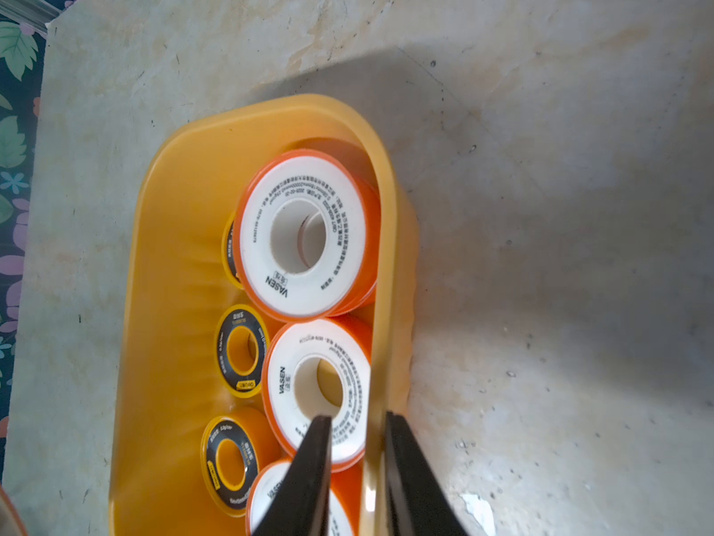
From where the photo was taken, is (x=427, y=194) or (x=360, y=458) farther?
(x=427, y=194)

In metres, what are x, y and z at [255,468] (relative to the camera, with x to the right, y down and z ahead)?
(-0.061, 0.110, 0.177)

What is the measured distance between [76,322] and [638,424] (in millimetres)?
494

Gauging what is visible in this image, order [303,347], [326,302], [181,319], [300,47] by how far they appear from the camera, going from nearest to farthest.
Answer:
[326,302], [303,347], [181,319], [300,47]

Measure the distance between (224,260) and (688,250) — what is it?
225 millimetres

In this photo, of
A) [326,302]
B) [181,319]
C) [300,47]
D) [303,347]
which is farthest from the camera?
[300,47]

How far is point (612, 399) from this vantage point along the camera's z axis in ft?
0.406

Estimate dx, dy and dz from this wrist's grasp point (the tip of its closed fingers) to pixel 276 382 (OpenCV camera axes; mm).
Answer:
(-38, 6, 58)

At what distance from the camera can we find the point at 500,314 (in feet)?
0.466

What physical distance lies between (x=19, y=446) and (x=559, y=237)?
0.670 meters

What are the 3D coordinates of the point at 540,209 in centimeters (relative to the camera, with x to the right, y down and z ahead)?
(8.1, -2.4, 13.7)

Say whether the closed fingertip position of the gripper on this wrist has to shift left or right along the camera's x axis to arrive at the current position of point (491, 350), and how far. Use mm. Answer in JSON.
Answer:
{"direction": "right", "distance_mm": 66}

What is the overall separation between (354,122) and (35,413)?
21.94 inches

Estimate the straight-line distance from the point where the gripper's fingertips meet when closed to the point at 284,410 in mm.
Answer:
68

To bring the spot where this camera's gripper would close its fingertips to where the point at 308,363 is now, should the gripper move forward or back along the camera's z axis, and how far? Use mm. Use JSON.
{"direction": "forward", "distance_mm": 58}

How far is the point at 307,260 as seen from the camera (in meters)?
0.140

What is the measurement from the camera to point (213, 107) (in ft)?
0.801

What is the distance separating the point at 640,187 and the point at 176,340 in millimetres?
241

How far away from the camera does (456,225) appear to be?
6.01 inches

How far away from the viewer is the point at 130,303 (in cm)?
16.1

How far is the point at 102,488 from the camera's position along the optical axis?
0.297m

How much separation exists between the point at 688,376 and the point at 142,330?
0.812ft

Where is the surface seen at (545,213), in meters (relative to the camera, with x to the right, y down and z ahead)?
(0.083, -0.023, 0.136)

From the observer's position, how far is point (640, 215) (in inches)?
4.80

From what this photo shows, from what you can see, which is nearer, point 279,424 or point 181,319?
point 279,424

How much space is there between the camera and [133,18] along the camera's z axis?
31.7cm

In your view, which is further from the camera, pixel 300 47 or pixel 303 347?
pixel 300 47
